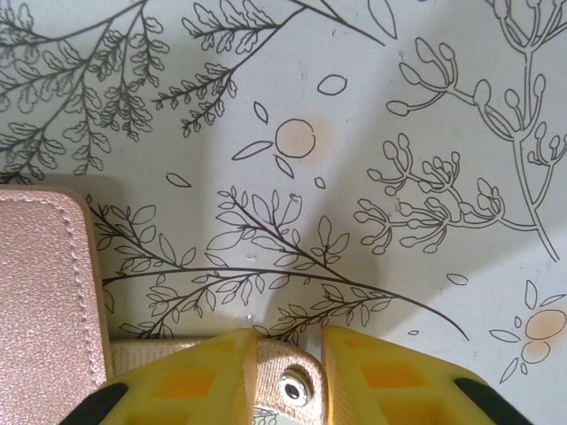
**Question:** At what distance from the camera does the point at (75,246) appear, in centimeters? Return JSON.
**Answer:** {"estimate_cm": 7.7}

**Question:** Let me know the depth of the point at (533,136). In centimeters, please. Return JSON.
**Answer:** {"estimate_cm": 8.3}

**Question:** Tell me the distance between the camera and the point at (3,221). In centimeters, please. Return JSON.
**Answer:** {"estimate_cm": 7.5}

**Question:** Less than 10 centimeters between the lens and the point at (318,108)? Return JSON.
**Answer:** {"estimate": true}

